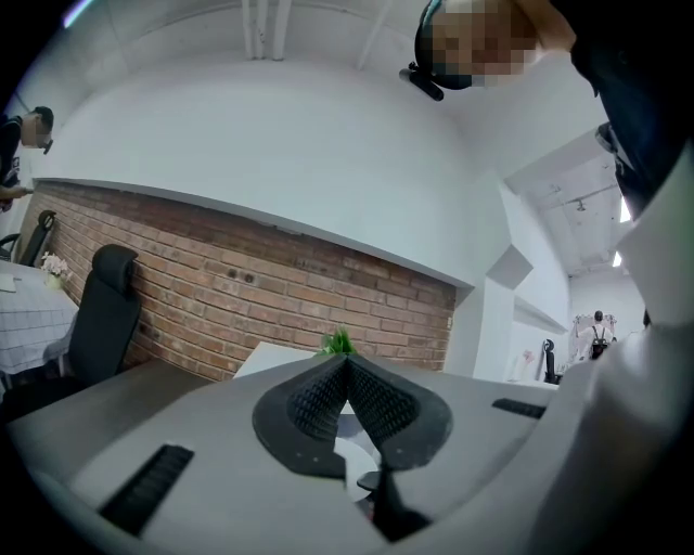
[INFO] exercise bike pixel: exercise bike not found
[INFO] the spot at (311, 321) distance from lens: 0.617 metres
